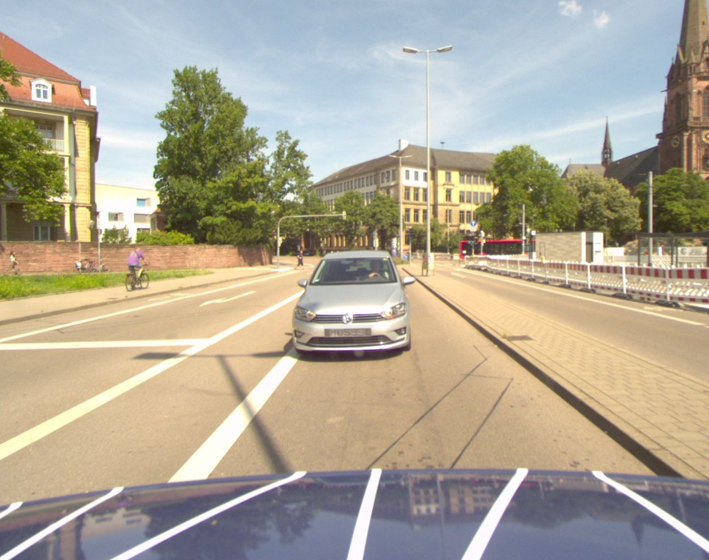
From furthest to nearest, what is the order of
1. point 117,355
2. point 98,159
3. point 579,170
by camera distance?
point 579,170, point 98,159, point 117,355

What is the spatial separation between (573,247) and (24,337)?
97.2ft

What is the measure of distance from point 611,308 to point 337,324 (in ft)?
31.8

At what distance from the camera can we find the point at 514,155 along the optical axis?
73.4 meters

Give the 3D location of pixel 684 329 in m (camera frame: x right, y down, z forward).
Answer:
(6.92, 1.02, 8.70)

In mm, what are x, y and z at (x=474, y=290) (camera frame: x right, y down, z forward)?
(4863, 402, 16985)

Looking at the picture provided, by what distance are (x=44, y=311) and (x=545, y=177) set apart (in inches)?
2871

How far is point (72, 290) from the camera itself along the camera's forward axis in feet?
58.6

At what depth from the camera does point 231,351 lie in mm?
7804

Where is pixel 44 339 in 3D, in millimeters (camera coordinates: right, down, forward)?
(-6592, 1232, 9714)

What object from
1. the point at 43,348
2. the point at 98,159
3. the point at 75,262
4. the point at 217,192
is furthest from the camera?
the point at 98,159

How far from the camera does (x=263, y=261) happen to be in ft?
165

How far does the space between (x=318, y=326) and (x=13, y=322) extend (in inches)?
386

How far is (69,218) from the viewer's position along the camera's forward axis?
4058 cm

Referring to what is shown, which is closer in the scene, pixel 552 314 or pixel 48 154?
pixel 552 314

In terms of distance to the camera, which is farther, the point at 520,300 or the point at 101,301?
the point at 101,301

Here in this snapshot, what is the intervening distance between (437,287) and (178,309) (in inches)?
370

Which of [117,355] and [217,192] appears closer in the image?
[117,355]

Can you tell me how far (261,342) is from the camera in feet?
27.6

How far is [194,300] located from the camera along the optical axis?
16.6m

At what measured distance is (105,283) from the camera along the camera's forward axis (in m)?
19.7

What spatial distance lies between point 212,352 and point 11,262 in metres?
30.0

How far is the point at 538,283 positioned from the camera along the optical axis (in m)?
21.5
